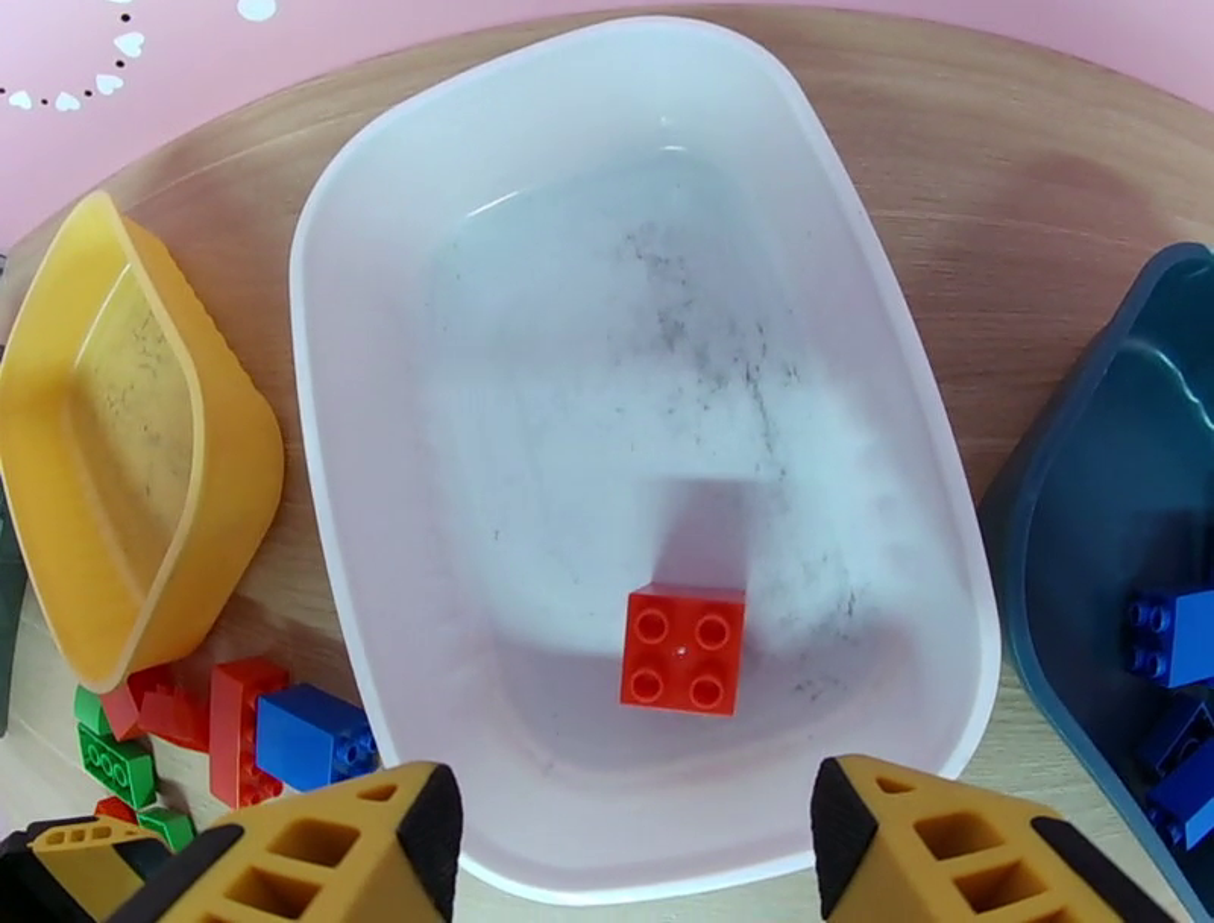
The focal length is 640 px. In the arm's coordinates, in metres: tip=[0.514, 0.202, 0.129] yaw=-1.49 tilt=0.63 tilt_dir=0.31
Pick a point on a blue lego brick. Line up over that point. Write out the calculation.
Blue lego brick: pixel (313, 738)
Going straight down, the gripper lands at: (686, 691)
Gap right in the picture ~ -0.132 m
Gap up in the picture ~ -0.029 m
Picture right, in the arm's axes = (cos(yaw), sin(yaw)) = (cos(-1.49), sin(-1.49)) = (0.081, -0.997)
Picture up, in the arm's axes = (-sin(yaw), cos(yaw)) = (0.997, 0.081)
Move = gap right * picture right + gap up * picture up = -0.132 * (0.081, -0.997) + (-0.029) * (0.997, 0.081) = (-0.040, 0.129) m
Goal = tip + move = (0.514, 0.202) + (-0.040, 0.129) = (0.474, 0.331) m
Distance to move = sqrt((-0.040)**2 + 0.129**2) = 0.135 m
Lined up already (within 0.02 m)? 0.135 >= 0.02, so no
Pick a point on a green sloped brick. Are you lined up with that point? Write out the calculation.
Green sloped brick: pixel (132, 787)
Going straight down, the gripper lands at: (686, 691)
Gap right in the picture ~ -0.290 m
Gap up in the picture ~ -0.097 m
Picture right, in the arm's axes = (cos(yaw), sin(yaw)) = (cos(-1.49), sin(-1.49)) = (0.081, -0.997)
Picture up, in the arm's axes = (-sin(yaw), cos(yaw)) = (0.997, 0.081)
Move = gap right * picture right + gap up * picture up = -0.290 * (0.081, -0.997) + (-0.097) * (0.997, 0.081) = (-0.120, 0.281) m
Goal = tip + move = (0.514, 0.202) + (-0.120, 0.281) = (0.394, 0.483) m
Distance to move = sqrt((-0.120)**2 + 0.281**2) = 0.306 m
Lined up (within 0.02 m)? 0.306 >= 0.02, so no
